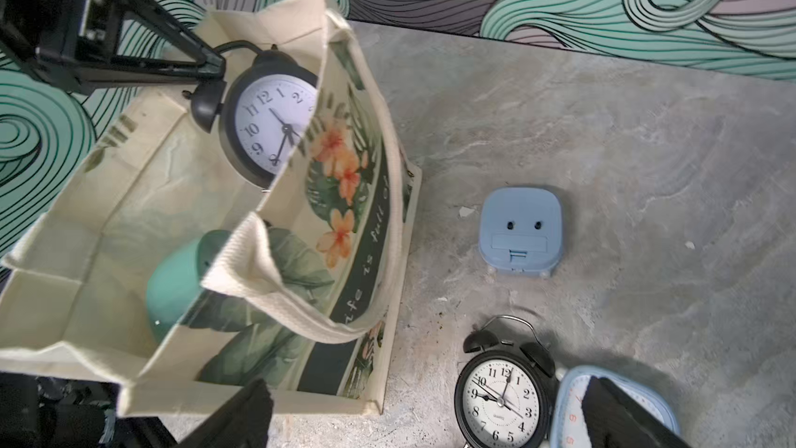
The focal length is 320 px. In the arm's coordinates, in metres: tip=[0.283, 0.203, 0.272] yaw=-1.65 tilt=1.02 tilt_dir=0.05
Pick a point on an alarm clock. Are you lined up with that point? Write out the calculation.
Alarm clock: at (503, 405)
Going straight down, the gripper lands at: (478, 414)
Offset right in the image ≈ 0.023 m
Offset up in the image ≈ 0.006 m
Image right, in the arm's axes = (cos(yaw), sin(yaw)) = (cos(-1.65), sin(-1.65)) = (-0.079, -0.997)
Image up, in the arm's axes = (-sin(yaw), cos(yaw)) = (0.997, -0.079)
Move = offset right * image right + offset up * image up = 0.023 * (-0.079, -0.997) + 0.006 * (0.997, -0.079) = (0.004, -0.023) m
Target = tip + move = (0.283, 0.203) + (0.004, -0.023) = (0.287, 0.180) m
Distance to move = sqrt(0.004^2 + (-0.023)^2) = 0.023 m
Lined up (within 0.02 m)? 0.023 >= 0.02, so no
